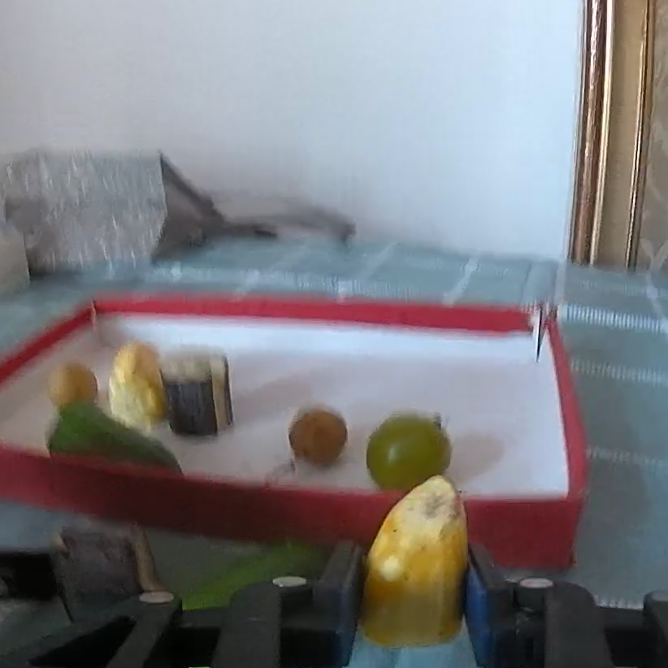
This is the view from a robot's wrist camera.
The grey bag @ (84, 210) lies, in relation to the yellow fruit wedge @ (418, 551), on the left side of it in the image.
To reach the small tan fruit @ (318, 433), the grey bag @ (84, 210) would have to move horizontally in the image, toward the right.
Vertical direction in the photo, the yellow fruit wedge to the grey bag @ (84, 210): up.
